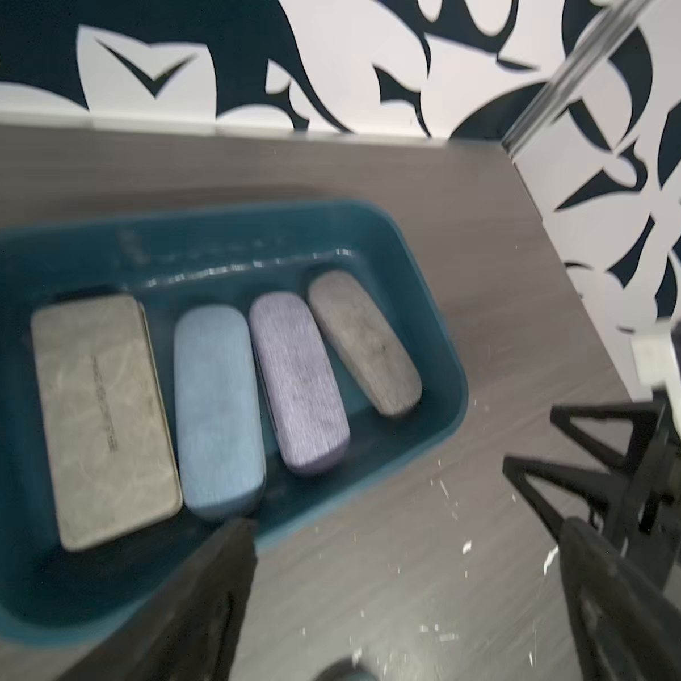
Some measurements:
(1) Would the flatter light blue case located at (218, 424) be close enough for the gripper if its fingertips can move just 50 cm? Return JSON.
Solution: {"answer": true}
(2) So in this frame, is the beige case located at (105, 424) off to the left or the right of the gripper? Return JSON.
Solution: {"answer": "left"}
